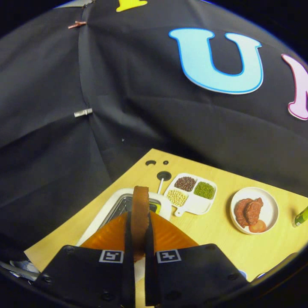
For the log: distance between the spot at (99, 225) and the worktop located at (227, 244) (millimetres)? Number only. 337
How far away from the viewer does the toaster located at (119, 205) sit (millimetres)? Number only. 236
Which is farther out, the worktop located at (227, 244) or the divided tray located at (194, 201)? divided tray
